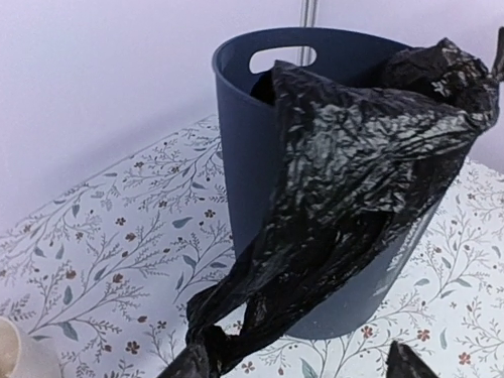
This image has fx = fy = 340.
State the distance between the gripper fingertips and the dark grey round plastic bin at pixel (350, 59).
about 13.2 inches
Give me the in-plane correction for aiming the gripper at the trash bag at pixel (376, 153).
1.5 inches to the right, then 1.3 inches up
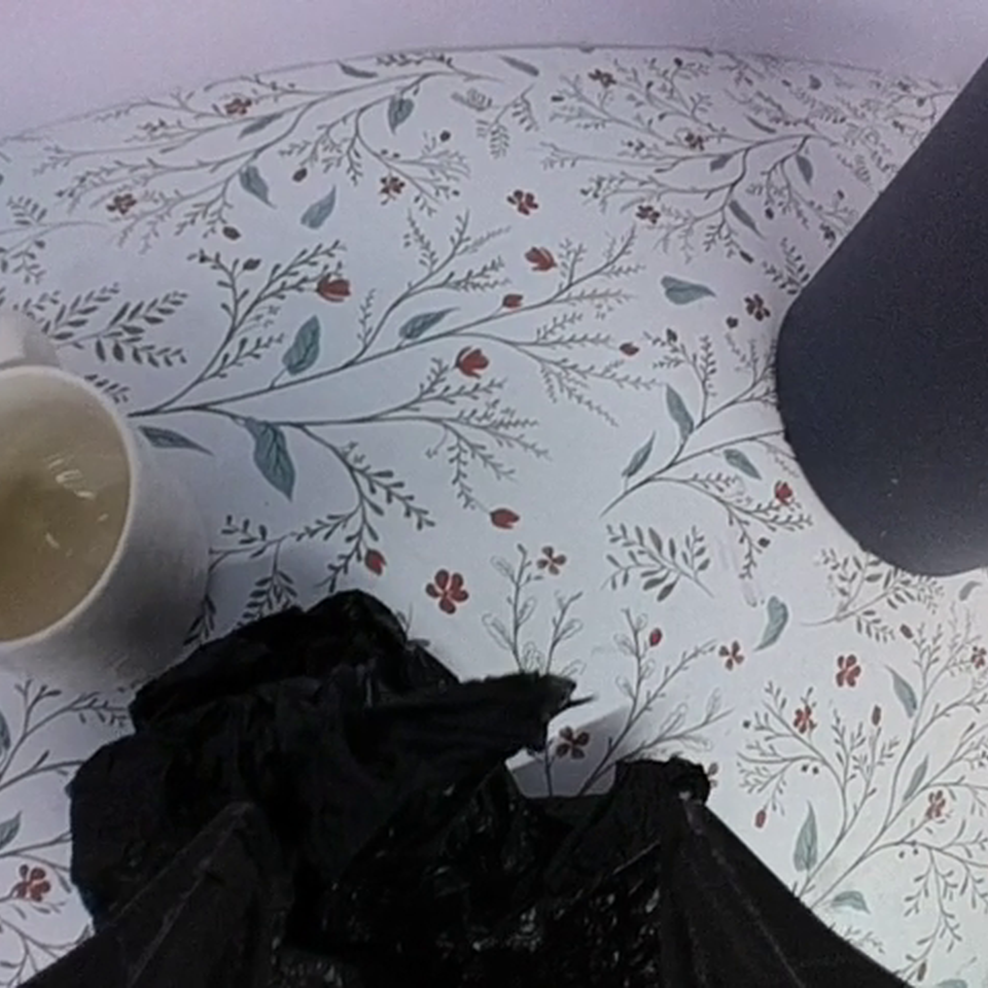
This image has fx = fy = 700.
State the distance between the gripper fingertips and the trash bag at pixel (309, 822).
about 1.8 inches
